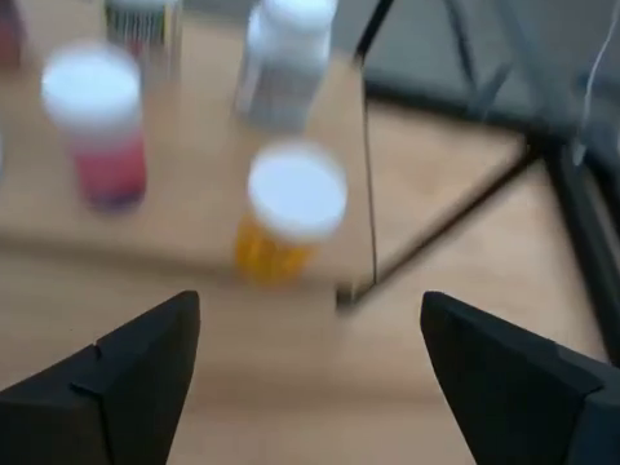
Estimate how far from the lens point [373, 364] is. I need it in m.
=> 0.276 metres
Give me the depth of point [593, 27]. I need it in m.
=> 2.575 metres
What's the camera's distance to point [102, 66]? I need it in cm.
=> 17.1 centimetres
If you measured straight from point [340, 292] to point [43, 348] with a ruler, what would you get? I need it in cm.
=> 18.6 centimetres
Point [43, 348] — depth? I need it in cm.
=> 22.1 centimetres
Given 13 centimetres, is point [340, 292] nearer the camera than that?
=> no
